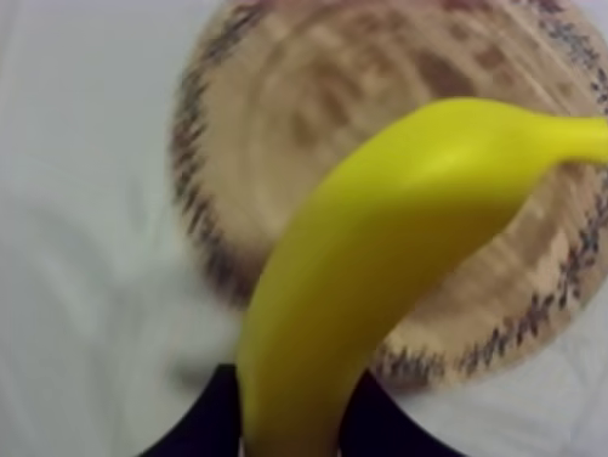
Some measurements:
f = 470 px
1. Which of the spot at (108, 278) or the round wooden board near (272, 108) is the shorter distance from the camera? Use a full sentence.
Of the spot at (108, 278) and the round wooden board near (272, 108), the shallower in depth is the round wooden board near (272, 108).
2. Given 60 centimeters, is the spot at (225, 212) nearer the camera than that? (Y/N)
Y.
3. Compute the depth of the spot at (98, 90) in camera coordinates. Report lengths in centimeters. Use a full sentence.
The camera sees the spot at (98, 90) at a depth of 37 centimeters.
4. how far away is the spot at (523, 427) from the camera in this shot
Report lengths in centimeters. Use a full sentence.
Relative to the camera, the spot at (523, 427) sits at a depth of 32 centimeters.
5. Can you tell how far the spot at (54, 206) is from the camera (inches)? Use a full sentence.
The distance from the camera to the spot at (54, 206) is 16 inches.
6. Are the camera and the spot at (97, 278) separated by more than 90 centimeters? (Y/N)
N.
